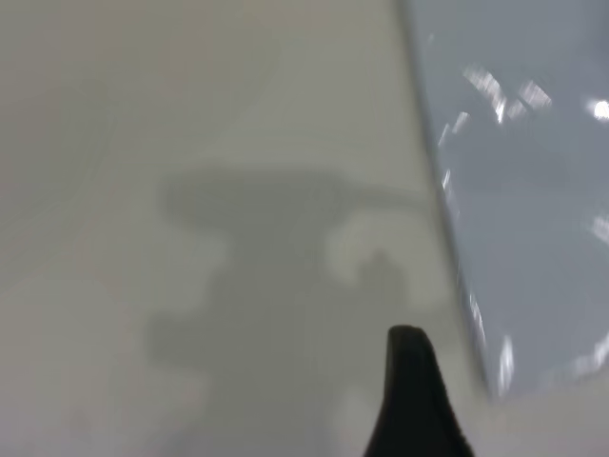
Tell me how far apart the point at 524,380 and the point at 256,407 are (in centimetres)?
14.9

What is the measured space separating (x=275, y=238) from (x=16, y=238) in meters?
0.134

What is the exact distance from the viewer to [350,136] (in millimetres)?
315

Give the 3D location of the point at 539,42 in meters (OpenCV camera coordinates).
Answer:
(0.123, -0.105, 0.319)

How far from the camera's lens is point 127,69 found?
0.307 m

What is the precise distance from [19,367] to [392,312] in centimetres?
19.9

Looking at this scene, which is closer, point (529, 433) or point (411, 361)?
point (411, 361)

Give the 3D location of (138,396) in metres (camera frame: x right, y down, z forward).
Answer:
(-0.091, 0.085, 0.311)

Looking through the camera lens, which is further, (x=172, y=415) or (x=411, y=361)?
(x=172, y=415)

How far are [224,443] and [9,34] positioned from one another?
0.242 metres

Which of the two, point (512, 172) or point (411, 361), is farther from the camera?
point (512, 172)

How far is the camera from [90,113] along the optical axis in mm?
306

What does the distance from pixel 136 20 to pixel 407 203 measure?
0.173 meters

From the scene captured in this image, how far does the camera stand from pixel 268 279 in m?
0.315

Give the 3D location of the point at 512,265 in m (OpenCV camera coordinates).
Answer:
(0.111, 0.016, 0.323)

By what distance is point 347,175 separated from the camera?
12.42 inches

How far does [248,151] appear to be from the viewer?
31.3 cm

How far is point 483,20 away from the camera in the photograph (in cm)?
31.7

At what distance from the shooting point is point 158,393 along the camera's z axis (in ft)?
1.024

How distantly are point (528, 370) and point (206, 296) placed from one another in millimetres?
182

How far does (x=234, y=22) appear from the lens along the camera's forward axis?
310mm
